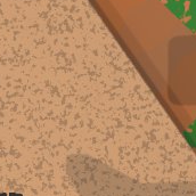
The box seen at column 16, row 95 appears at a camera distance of 253mm.
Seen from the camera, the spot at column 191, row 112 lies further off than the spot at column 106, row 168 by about 41mm.
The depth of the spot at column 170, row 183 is 272mm.
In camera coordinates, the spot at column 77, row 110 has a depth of 261mm.
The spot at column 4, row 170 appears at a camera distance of 252mm.
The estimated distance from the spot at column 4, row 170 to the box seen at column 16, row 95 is 39mm.
